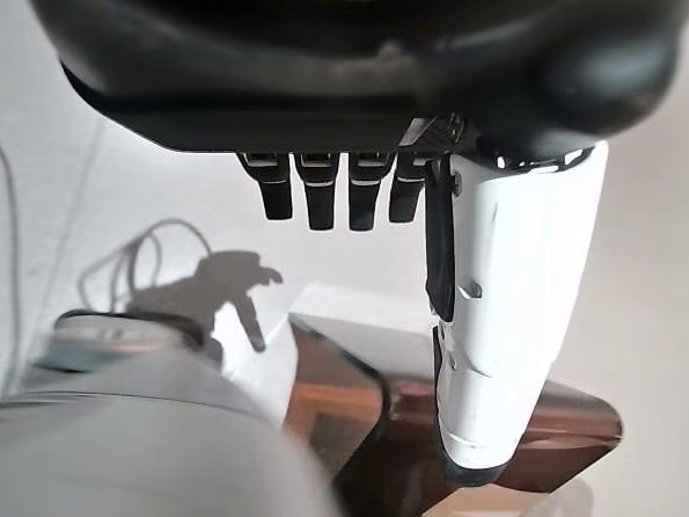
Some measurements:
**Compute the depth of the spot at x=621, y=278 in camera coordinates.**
41.7 centimeters

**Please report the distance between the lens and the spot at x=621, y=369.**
41.0 centimeters

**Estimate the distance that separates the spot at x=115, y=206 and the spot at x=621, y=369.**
53.4 centimeters

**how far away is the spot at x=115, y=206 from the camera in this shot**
32.5 centimeters

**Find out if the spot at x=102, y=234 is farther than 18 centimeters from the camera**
yep

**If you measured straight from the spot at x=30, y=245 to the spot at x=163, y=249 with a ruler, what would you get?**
10.7 centimeters

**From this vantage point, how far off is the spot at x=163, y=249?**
32.7 centimeters

